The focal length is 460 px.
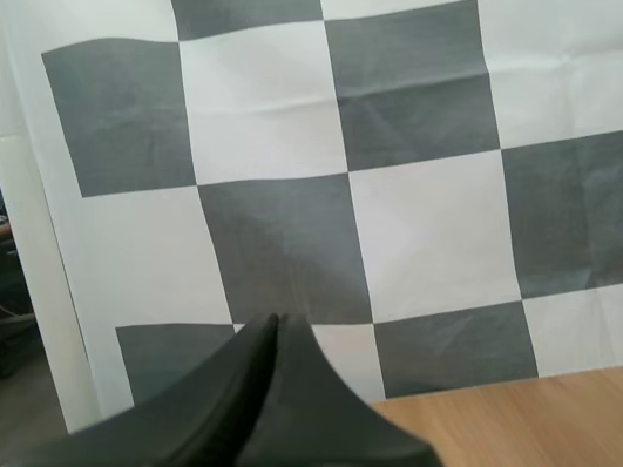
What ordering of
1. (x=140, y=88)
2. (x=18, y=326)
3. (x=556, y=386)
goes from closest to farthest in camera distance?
(x=556, y=386) → (x=140, y=88) → (x=18, y=326)

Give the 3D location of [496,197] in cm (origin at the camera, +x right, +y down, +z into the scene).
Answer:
(19.0, -3.7, 45.8)

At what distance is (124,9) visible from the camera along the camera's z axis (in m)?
0.47

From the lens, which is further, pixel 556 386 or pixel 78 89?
pixel 78 89

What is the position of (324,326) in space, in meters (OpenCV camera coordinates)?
(0.014, 0.097, 0.482)

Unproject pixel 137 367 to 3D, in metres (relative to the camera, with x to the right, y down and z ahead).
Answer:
(-0.204, 0.158, 0.550)

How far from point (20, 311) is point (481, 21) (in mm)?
2954

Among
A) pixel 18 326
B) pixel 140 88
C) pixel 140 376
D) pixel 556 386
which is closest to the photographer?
pixel 556 386

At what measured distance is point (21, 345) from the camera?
2.69m

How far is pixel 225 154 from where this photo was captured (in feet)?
1.58

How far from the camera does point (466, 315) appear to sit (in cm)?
46.6

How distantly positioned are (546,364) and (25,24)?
0.66m

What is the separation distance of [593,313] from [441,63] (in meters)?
0.30

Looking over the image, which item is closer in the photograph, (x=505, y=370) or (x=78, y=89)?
(x=505, y=370)

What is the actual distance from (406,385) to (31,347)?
2875 millimetres

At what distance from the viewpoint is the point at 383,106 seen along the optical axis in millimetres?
461

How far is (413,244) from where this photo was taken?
0.47 m

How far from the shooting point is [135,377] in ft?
1.82

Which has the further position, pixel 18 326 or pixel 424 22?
pixel 18 326

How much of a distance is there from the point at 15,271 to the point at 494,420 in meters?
2.62

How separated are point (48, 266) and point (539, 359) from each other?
549 millimetres

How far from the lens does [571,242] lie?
45.4 centimetres

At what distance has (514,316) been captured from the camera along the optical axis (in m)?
0.46
